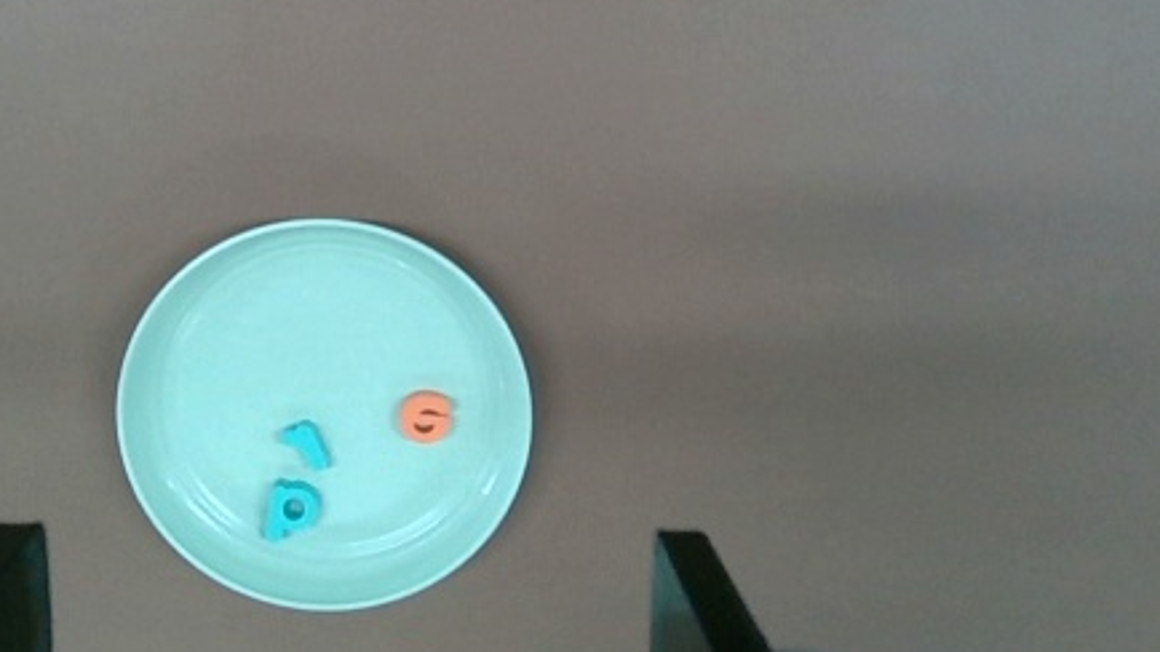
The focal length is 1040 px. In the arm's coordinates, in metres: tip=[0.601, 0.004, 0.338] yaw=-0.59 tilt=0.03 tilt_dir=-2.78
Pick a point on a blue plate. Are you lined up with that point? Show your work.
Blue plate: at (311, 321)
Going straight down, the gripper lands at: (413, 201)
Gap right in the image ≈ -0.051 m
Gap up in the image ≈ -0.059 m
Image right, in the arm's axes = (cos(yaw), sin(yaw)) = (cos(-0.59), sin(-0.59)) = (0.831, -0.556)
Image up, in the arm's axes = (-sin(yaw), cos(yaw)) = (0.556, 0.831)
Move = gap right · image right + gap up · image up = -0.051 · (0.831, -0.556) + (-0.059) · (0.556, 0.831) = (-0.075, -0.021) m
Target = tip + move = (0.601, 0.004) + (-0.075, -0.021) = (0.526, -0.017) m
Distance to move = √((-0.075)² + (-0.021)²) = 0.078 m
Lined up (within 0.02 m)? 0.078 ≥ 0.02, so no
